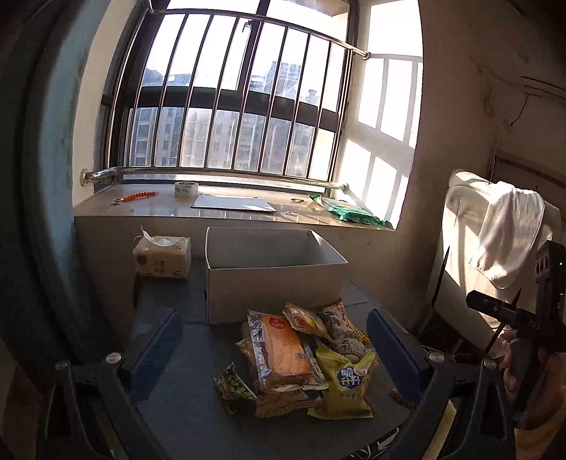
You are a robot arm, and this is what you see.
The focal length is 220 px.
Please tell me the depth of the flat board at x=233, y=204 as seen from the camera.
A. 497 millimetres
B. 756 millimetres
B
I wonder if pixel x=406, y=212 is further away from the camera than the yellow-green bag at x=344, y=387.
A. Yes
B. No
A
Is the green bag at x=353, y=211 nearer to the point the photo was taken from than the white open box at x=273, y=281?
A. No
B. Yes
A
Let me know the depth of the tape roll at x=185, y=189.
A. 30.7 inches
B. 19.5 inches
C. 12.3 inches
A
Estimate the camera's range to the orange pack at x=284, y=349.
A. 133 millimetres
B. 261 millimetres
B
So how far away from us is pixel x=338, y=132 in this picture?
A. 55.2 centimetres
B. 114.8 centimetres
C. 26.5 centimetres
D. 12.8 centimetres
B
